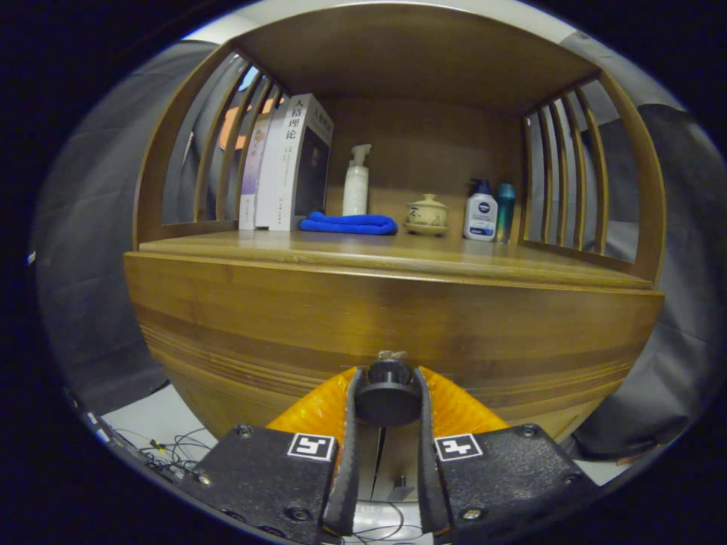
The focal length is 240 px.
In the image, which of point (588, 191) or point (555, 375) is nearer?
point (555, 375)

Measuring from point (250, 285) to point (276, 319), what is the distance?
0.030m

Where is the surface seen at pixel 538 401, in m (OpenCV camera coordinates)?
(0.141, 0.125, 0.134)

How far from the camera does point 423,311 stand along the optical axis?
0.134m

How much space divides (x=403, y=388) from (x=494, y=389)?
88 mm

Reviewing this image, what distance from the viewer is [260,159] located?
318 mm

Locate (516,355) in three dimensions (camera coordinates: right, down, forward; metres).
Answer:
(0.101, 0.064, 0.130)

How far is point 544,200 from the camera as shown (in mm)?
342

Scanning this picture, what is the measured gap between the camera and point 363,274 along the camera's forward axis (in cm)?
13.5

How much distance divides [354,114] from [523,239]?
0.483 m

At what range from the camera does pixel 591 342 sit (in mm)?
118

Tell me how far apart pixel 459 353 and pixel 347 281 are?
0.086 m

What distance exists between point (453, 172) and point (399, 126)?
0.166 m

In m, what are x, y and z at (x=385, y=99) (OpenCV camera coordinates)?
(0.033, -0.446, 0.407)

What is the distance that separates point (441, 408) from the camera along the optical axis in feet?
0.293

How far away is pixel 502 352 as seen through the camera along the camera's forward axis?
13.1 cm

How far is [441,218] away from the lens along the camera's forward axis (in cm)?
39.5

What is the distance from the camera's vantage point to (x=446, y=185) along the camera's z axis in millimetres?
448

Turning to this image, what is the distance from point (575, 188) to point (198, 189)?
55.8 centimetres

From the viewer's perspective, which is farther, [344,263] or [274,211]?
[274,211]

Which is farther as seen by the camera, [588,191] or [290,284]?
[588,191]

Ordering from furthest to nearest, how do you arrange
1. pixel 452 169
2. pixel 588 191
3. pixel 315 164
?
pixel 452 169 > pixel 315 164 > pixel 588 191

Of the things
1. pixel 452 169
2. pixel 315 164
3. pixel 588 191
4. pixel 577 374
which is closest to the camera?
pixel 577 374
